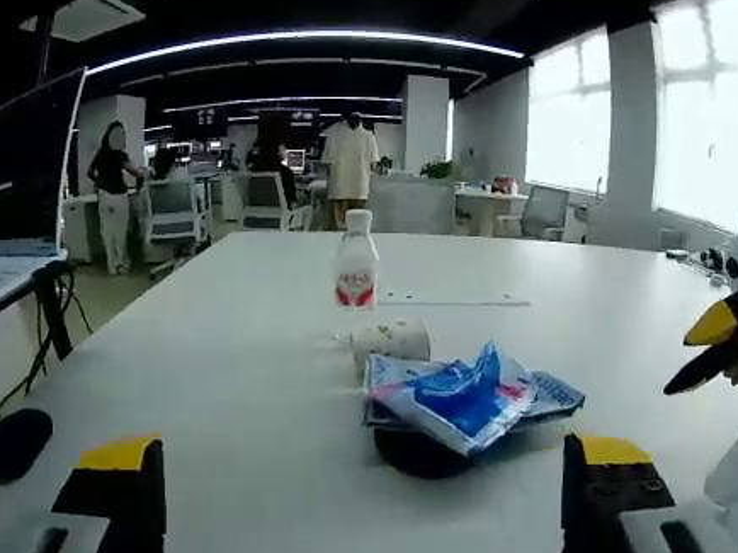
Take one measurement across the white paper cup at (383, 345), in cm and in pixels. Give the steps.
Real size: about 8.1 cm
Endpoints: (352, 353), (427, 336)
Size in pixels = sqrt((427 - 352)^2 + (353 - 336)^2) = 77 px
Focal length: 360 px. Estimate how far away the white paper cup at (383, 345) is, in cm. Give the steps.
Depth = focal length * real size / size in pixels = 360 * 8.1 / 77 = 37.9 cm
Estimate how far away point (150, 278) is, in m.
2.929
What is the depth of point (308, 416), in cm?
33.1
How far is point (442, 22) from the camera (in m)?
3.421
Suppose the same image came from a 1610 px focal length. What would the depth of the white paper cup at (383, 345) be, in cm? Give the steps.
Depth = focal length * real size / size in pixels = 1610 * 8.1 / 77 = 169.4 cm
